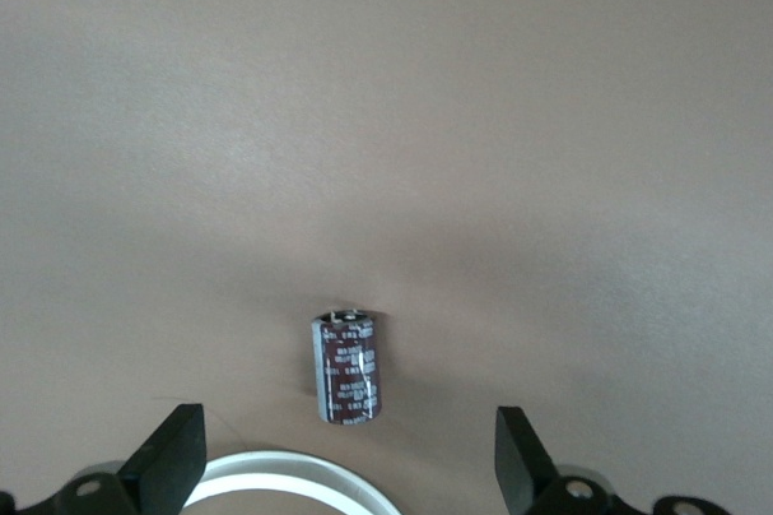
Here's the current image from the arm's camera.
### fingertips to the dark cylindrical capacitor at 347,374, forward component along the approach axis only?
About 54 millimeters along the axis.

